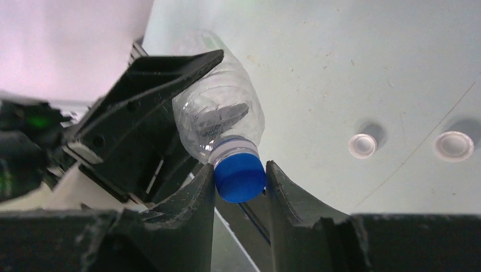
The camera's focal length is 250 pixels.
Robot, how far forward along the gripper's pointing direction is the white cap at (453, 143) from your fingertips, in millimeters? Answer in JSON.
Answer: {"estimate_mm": 70}
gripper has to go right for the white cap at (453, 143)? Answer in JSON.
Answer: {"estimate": true}
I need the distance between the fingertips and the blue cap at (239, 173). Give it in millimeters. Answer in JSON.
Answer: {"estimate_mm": 22}
